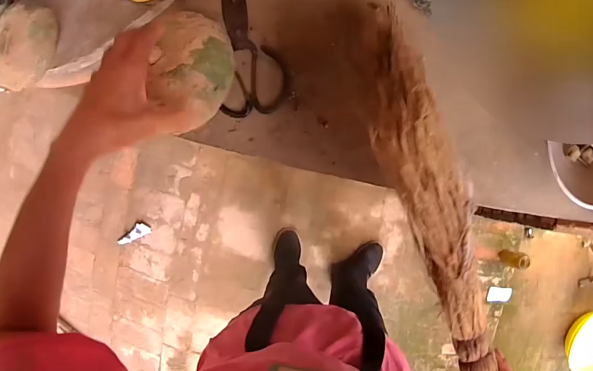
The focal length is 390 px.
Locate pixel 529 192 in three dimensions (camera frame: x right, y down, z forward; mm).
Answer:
(321, 22, 468)

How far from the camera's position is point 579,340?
1.165 meters

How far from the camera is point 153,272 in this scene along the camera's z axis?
4.404 feet

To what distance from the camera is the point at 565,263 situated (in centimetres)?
129.2

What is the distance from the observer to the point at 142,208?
1330 millimetres

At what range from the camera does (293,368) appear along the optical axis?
0.978 feet

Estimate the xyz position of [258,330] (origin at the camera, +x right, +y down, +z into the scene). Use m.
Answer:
(-0.053, 0.195, 0.491)

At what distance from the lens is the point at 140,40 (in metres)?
0.349

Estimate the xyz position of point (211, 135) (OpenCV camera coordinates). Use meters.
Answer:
(-0.111, -0.062, 0.487)

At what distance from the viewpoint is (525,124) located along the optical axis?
0.459m

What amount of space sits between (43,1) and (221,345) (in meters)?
0.610

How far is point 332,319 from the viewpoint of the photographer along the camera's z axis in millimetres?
521

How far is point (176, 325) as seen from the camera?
1.348 m
